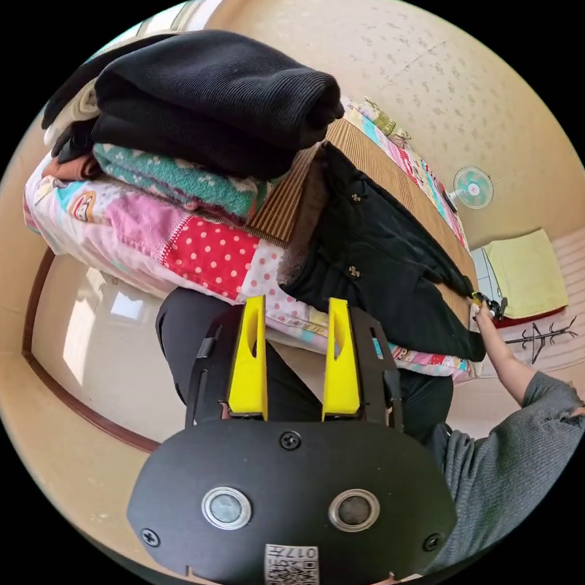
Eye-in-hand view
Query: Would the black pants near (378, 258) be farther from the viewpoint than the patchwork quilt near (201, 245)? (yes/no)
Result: Yes.
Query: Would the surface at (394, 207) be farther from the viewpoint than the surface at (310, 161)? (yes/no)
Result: Yes.
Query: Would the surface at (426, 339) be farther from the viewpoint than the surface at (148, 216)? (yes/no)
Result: Yes.
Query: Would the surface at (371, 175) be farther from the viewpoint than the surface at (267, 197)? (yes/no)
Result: Yes.
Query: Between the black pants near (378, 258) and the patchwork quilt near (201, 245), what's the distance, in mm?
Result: About 373 millimetres.
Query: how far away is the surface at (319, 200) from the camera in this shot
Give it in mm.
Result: About 378 millimetres.
